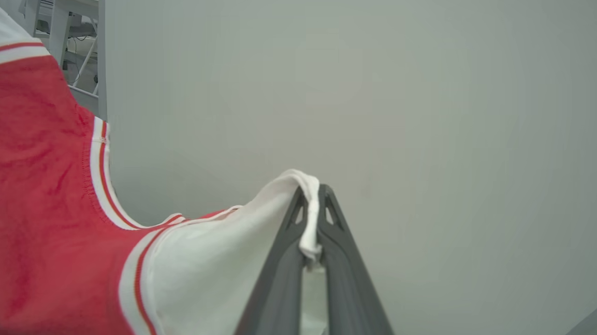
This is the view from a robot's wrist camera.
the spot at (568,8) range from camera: 11.6 inches.
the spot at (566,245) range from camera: 14.9 inches.
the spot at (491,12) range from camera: 13.0 inches.
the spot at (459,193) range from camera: 16.6 inches.
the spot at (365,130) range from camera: 17.8 inches.
